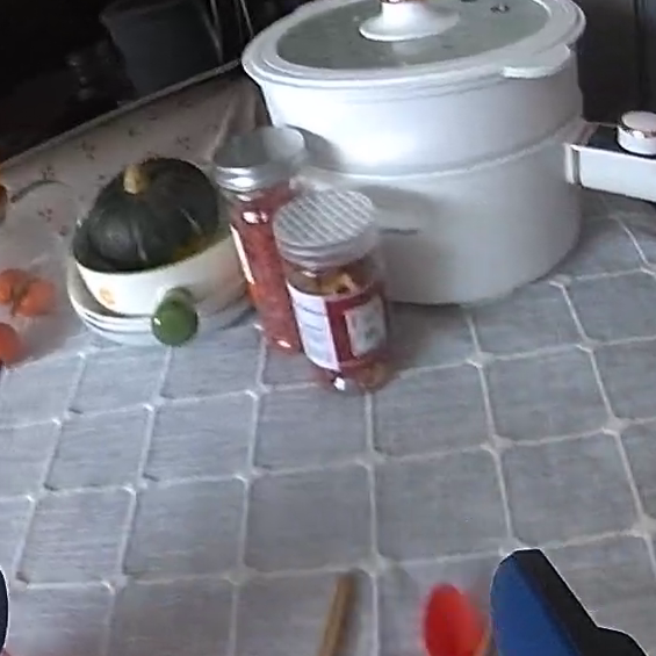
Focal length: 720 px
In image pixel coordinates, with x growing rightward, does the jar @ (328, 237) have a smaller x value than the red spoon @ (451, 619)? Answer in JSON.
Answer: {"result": "yes"}
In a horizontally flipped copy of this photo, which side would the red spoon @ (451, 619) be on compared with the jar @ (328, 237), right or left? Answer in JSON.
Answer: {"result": "left"}
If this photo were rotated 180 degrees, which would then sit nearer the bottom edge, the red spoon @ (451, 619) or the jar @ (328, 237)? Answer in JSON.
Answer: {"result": "the jar"}
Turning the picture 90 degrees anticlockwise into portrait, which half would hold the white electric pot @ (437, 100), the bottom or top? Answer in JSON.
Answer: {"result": "top"}
